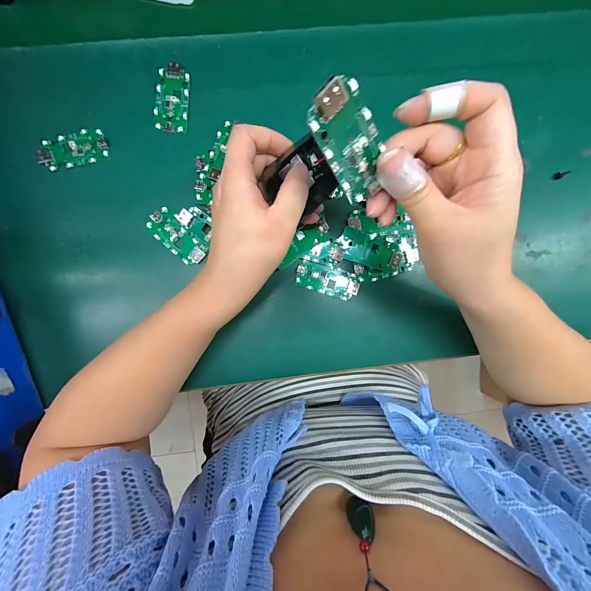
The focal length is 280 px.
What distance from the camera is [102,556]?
152 mm

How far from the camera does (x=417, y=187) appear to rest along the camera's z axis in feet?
0.512

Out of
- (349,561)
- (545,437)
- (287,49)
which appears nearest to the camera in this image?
(349,561)

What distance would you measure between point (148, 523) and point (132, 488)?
2.9cm

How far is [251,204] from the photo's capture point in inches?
7.02

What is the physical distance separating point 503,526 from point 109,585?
210 millimetres

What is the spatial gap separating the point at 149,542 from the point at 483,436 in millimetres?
272

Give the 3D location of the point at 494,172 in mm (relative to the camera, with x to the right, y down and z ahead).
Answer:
(101, -63, 143)

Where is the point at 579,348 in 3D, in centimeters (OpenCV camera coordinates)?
(23.4, 4.4, 23.2)

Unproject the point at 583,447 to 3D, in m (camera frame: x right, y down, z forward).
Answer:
(0.212, 0.112, 0.207)

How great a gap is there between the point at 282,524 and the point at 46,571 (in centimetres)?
12.3

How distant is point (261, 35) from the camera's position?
277 mm

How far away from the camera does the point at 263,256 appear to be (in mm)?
191

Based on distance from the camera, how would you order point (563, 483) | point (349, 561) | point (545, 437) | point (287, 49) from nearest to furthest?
point (349, 561) → point (563, 483) → point (545, 437) → point (287, 49)

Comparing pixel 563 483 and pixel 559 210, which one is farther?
pixel 559 210

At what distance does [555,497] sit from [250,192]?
287mm

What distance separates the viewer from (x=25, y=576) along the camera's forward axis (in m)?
0.146

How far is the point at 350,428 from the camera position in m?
0.247

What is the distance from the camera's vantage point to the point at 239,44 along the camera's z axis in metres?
0.276

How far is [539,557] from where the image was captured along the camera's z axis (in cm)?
13.9

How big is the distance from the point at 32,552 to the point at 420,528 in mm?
219

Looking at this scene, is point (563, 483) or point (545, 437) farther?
point (545, 437)

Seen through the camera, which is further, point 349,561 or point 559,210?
point 559,210
